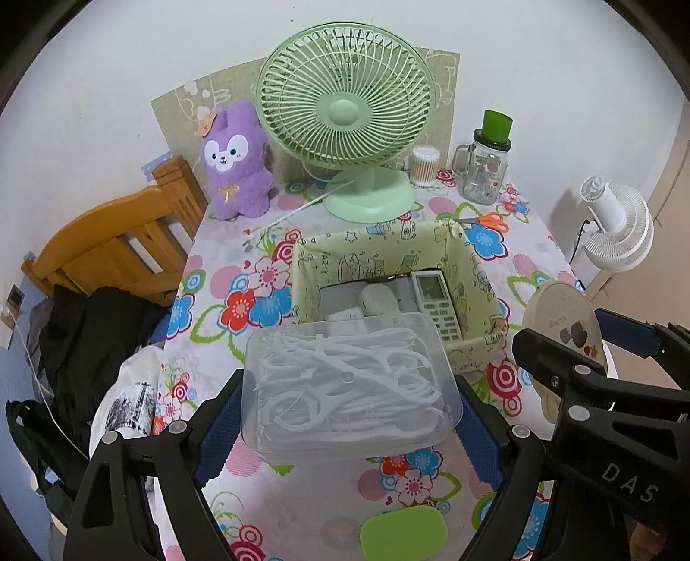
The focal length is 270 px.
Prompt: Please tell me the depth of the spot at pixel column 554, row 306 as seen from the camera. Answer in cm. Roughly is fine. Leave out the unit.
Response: 12

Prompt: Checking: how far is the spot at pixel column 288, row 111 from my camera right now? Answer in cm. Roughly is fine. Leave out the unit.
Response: 25

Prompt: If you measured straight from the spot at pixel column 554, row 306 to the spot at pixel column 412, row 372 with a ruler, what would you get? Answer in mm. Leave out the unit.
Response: 93

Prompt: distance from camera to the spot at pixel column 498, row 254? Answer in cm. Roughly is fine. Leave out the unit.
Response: 38

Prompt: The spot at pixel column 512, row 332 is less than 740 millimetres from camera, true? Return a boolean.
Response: true

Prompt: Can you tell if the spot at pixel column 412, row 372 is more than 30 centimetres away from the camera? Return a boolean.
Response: false

